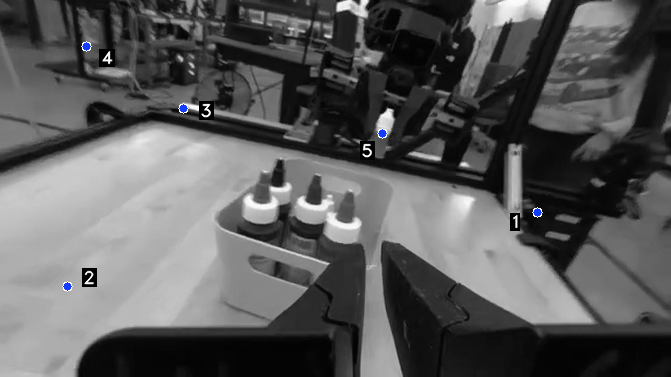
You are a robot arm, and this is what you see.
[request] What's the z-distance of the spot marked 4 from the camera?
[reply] 378.3 cm.
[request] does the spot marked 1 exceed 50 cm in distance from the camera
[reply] Yep.
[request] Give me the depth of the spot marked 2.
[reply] 28.1 cm.
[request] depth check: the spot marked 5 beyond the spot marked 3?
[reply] Nope.
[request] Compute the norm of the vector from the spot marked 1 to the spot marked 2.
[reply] 77.5 cm.
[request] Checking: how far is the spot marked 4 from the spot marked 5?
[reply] 477.2 cm.
